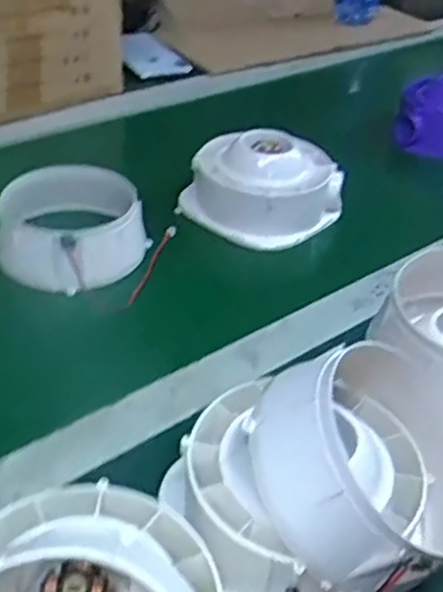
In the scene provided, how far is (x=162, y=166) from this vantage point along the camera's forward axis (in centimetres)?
98.5

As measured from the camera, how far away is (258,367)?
20.80 inches

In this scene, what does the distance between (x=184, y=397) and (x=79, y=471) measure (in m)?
0.09

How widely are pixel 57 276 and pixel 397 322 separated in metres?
0.28

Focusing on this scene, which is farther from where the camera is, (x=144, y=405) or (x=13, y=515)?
(x=144, y=405)

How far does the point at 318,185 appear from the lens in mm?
679

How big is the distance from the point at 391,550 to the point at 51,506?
0.17 metres

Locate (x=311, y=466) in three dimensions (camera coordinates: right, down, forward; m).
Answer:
(0.042, 0.080, 0.343)

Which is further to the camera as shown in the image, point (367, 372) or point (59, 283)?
point (59, 283)

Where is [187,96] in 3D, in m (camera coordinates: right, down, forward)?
(-0.045, -0.264, 0.965)

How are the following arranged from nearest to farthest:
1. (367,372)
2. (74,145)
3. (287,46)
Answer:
(367,372) → (74,145) → (287,46)

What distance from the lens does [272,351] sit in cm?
54.3

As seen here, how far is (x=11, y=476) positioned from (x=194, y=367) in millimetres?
147

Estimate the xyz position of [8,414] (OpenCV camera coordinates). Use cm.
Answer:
(-23.8, 13.2, 81.3)

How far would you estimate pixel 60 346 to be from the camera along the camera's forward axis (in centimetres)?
83.7

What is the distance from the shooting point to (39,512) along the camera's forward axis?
36.2 centimetres

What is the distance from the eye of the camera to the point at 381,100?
1231mm

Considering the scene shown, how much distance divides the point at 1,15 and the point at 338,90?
0.67m

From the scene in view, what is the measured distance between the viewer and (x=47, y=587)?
1.017 ft

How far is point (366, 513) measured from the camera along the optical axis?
32.6 cm

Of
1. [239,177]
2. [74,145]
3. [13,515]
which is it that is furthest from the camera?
[74,145]

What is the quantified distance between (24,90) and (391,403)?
562 mm

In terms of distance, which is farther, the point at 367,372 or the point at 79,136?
the point at 79,136
